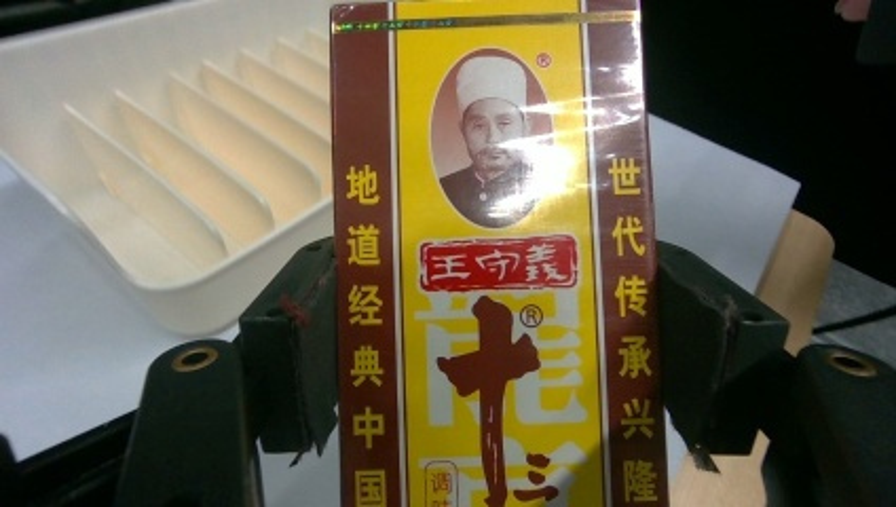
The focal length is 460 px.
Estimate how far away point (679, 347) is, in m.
0.071
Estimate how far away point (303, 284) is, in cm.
7.1
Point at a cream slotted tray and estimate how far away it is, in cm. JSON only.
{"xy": [165, 98], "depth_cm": 26.4}
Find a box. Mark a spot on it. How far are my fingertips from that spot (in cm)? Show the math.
Where the fingertips would meet: pixel (487, 284), depth ≈ 11.4 cm
Box: pixel (501, 402), depth ≈ 7.5 cm
Ahead = object depth − fingertip depth = 7.5 − 11.4 = -3.9 cm
Right of the fingertips ≈ -0.1 cm
Down from the fingertips ≈ 1.7 cm
Total distance = √(ahead² + right² + down²) = √((-3.9)² + (-0.1)² + 1.7²) = 4.3 cm
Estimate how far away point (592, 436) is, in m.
0.074
